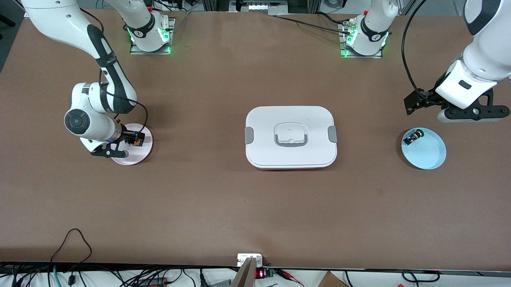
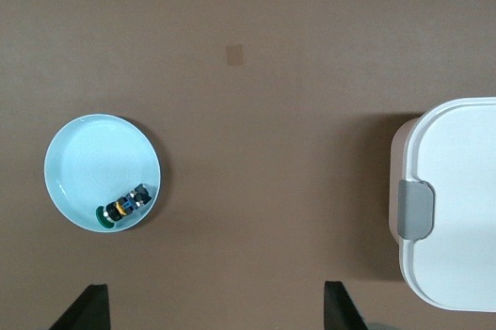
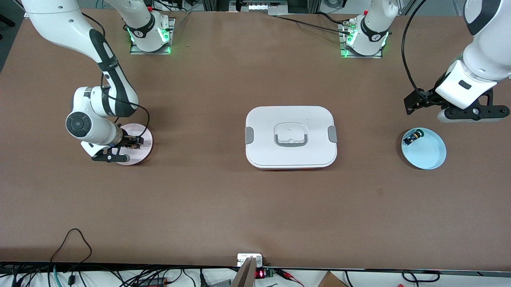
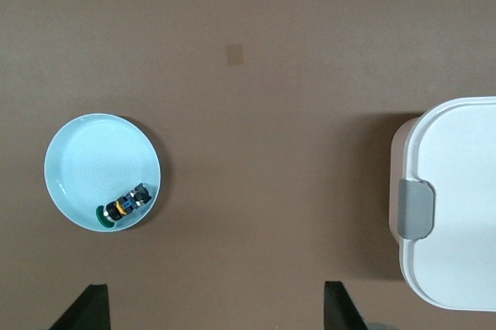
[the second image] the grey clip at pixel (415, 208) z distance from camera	38.6 centimeters
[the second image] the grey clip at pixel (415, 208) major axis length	6.5 centimeters
